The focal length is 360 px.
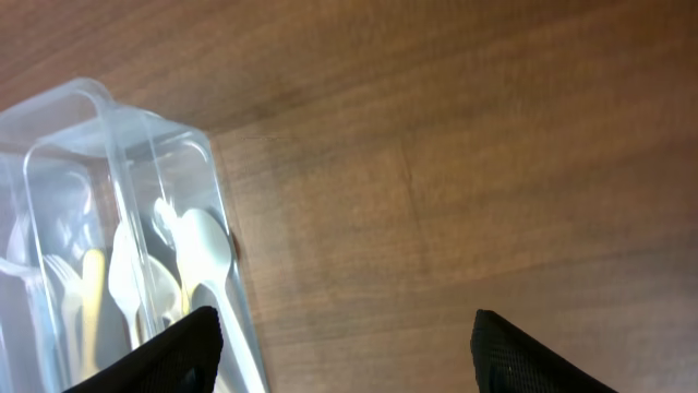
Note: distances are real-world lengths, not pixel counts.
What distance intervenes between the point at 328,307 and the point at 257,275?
62 millimetres

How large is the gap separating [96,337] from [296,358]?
0.671 feet

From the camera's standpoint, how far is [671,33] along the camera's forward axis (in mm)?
195

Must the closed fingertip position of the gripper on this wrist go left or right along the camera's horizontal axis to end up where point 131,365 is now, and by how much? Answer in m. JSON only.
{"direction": "left", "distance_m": 0.038}

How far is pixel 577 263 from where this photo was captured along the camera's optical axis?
0.21 meters

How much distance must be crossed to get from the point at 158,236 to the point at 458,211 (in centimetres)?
24.3

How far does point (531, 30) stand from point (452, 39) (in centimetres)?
4.7

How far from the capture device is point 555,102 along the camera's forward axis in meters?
0.21

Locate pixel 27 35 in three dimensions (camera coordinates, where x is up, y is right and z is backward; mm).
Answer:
(158, -314, -348)

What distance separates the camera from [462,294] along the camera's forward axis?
0.756ft

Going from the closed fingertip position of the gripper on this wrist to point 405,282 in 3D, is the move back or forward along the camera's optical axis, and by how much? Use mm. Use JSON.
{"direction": "forward", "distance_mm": 147}

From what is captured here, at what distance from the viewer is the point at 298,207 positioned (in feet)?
0.87

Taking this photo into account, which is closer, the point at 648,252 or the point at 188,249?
the point at 648,252

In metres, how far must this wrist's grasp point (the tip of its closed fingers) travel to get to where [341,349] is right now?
0.18

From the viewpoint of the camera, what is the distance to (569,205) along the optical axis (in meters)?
0.21

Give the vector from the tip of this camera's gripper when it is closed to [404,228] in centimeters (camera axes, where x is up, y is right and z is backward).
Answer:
(1.2, 4.0, -14.6)

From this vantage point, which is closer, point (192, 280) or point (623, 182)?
point (623, 182)

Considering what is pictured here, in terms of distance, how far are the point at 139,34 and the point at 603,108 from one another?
0.36 meters

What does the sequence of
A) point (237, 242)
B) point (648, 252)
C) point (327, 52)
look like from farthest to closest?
point (237, 242), point (327, 52), point (648, 252)

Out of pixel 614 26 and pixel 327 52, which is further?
pixel 327 52

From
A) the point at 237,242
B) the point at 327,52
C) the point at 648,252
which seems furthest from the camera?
the point at 237,242

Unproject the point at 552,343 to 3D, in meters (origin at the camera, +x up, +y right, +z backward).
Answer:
(-0.091, 0.127, -0.215)

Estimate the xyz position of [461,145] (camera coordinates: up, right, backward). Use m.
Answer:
(0.032, 0.075, -0.229)

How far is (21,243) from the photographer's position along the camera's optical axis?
35.6cm

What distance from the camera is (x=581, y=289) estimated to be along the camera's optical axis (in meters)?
0.21

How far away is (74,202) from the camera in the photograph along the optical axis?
332 millimetres

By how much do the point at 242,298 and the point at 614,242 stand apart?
25.6cm
